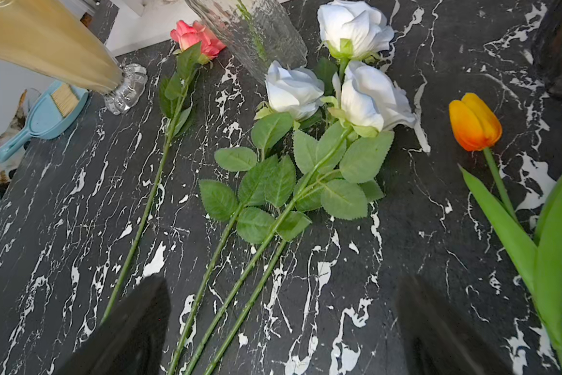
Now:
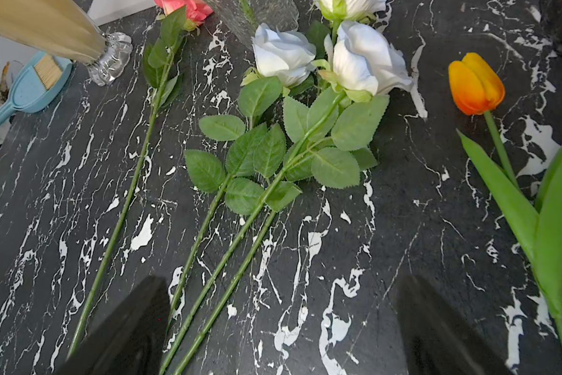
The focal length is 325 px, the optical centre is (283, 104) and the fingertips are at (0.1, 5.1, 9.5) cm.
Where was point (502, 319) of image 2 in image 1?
[506, 350]
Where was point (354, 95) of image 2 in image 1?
[361, 131]
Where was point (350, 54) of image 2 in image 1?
[357, 94]
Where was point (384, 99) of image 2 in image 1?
[389, 135]
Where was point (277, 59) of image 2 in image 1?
[288, 96]
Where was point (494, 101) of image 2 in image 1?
[492, 139]
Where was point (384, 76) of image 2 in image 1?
[389, 114]
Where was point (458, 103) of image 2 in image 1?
[458, 140]
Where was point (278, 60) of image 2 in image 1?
[289, 97]
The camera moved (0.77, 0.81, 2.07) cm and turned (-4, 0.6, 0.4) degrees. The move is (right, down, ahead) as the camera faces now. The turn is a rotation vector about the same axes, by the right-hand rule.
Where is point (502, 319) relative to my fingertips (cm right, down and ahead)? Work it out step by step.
In image 1: (506, 350)
Lens distortion: small, but non-square pixels can throw off triangulation
Depth ≈ 21.4 cm
Right of the camera ≈ 14.5 cm
Down from the camera ≈ 13.2 cm
From the fingertips = (right, down, depth) − fingertips = (14.5, 13.2, 21.4) − (0.1, 5.1, 9.5) = (14.4, 8.1, 11.9) cm
Would the fingertips close on that exact spot? no
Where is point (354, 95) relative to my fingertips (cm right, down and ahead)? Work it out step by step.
In image 1: (361, 131)
Lens distortion: small, but non-square pixels can throw off triangulation
Depth ≈ 27.8 cm
Right of the camera = (x − centre x) × depth ÷ focal length = (354 − 283) × 27.8 ÷ 325 = 6.1 cm
Down from the camera = (y − centre y) × depth ÷ focal length = (95 − 104) × 27.8 ÷ 325 = -0.8 cm
From the fingertips = (right, down, depth) − fingertips = (6.1, -0.8, 27.8) − (0.1, 5.1, 9.5) = (6.0, -5.9, 18.3) cm
Would the fingertips close on that exact spot? no
